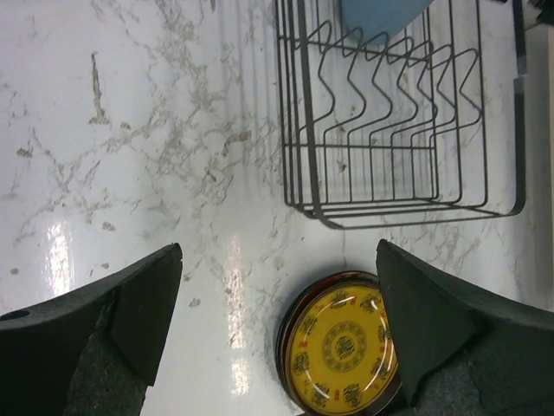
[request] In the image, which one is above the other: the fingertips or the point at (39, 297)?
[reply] The fingertips.
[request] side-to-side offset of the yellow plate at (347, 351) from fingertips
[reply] Right 7.3 cm.
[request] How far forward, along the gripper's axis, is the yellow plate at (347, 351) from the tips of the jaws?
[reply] 3.4 cm.
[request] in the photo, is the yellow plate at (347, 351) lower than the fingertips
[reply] Yes.
